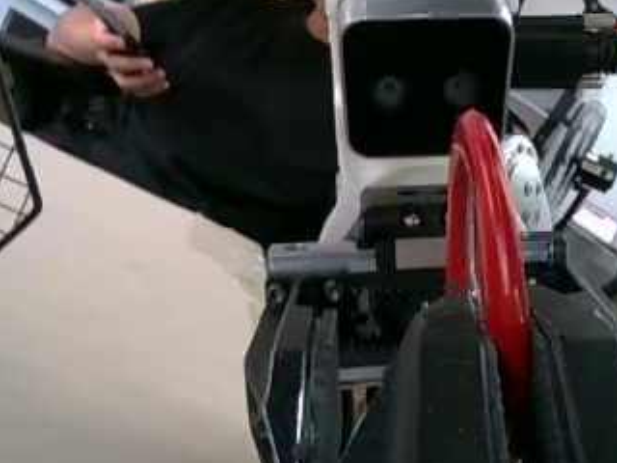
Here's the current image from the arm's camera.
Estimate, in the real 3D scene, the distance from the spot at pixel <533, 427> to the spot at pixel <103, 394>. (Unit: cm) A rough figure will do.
~31 cm
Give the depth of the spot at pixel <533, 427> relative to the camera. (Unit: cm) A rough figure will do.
Somewhere near 7 cm.
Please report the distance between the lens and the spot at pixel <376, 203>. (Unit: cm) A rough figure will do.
18 cm.
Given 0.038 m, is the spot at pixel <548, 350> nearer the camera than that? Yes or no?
no
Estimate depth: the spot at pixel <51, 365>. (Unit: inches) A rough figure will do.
Approximately 14 in.
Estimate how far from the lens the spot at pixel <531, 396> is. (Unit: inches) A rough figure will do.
Around 3 in.
